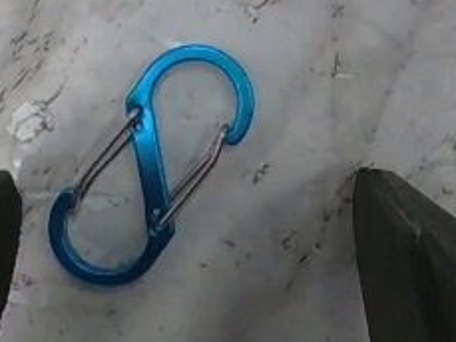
width of the blue S-shaped carabiner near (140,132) more than 0.05m? (Y/N)
=> N
which direction does the blue S-shaped carabiner have to move sideways to be centered in the pic?
=> right
